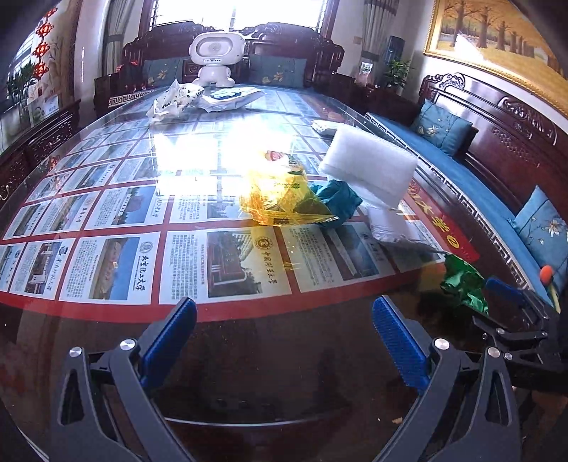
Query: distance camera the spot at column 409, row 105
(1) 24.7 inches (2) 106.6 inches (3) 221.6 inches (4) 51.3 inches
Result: 4
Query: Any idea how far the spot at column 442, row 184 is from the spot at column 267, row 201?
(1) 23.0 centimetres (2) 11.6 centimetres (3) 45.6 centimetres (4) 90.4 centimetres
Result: 3
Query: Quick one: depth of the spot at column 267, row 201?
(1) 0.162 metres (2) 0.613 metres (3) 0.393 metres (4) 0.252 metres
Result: 1
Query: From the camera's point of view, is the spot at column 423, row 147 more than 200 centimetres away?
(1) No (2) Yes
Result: 1
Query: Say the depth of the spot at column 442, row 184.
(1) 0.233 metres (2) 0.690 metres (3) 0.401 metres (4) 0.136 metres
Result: 3
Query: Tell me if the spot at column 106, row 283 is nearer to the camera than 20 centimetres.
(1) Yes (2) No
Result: 1
